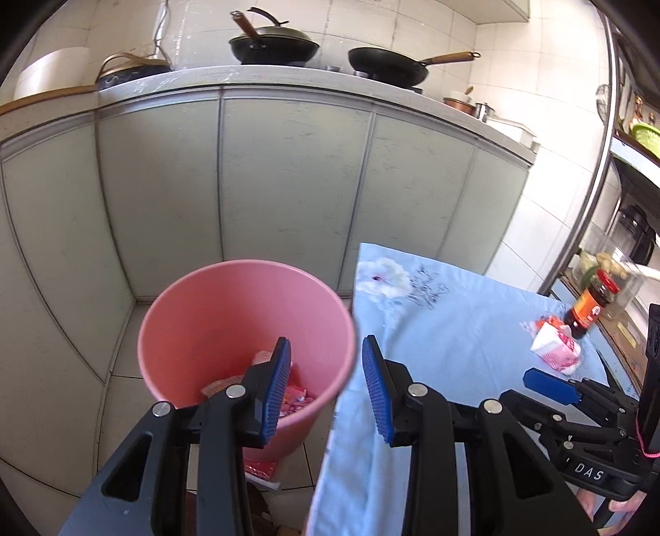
Hey, which is nearer the camera, point <192, 248> or point <222, 364>?
1: point <192, 248>
2: point <222, 364>
2: point <222, 364>
Estimate the distance from the camera to point <396, 168>.
1: 35 cm
2: 68 cm
2: 68 cm
i need the depth for point <306, 311>
1: 15 cm
2: 32 cm
2: 32 cm
Length of the straight line joining point <192, 248> and point <306, 311>?
1: 55 cm
2: 29 cm
3: 16 cm
1: 55 cm
Give the depth of point <330, 187> relative to the camera.
1: 45 cm
2: 29 cm
3: 68 cm
3: 68 cm
how about point <166, 233>, is it farther than 40 cm from the camera
1: No
2: Yes
2: Yes
What distance is there between point <396, 168> and point <222, 364>?
1: 68 cm
2: 37 cm
1: 68 cm
